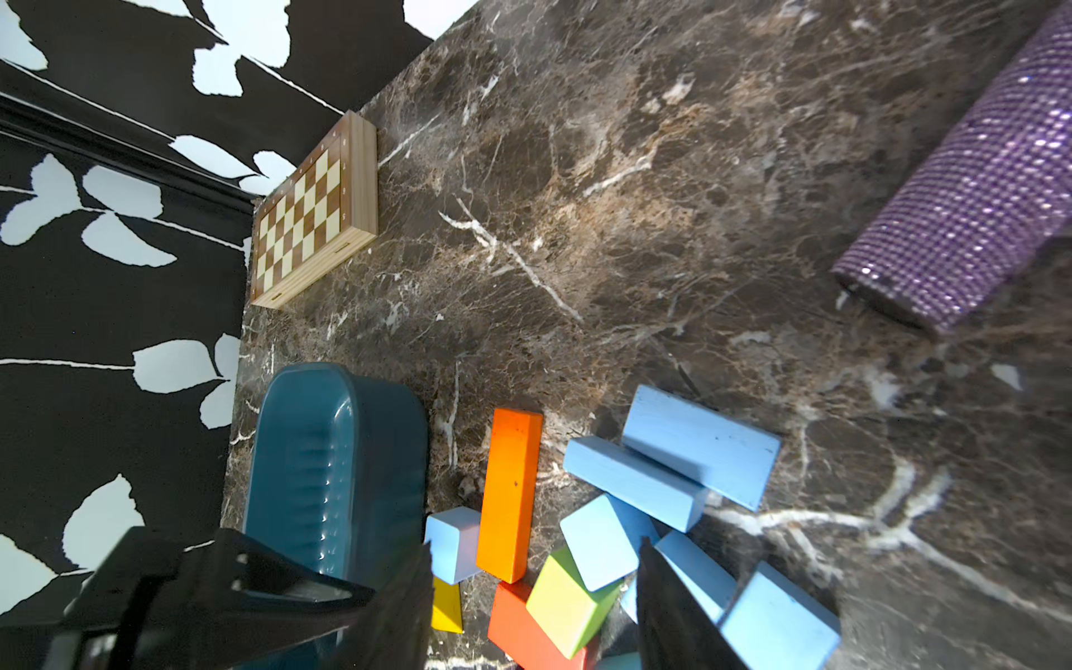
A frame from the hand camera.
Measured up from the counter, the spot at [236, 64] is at 94 mm.
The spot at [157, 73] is 144 mm above the counter.
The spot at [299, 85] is 42 mm above the counter.
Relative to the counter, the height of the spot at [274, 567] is 112 mm.
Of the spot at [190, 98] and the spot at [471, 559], the spot at [190, 98] is higher.
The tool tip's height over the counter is 110 mm.
